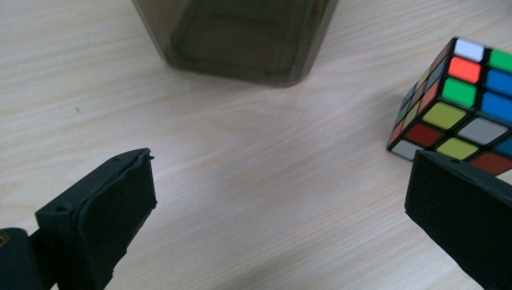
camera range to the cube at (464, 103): 13 centimeters
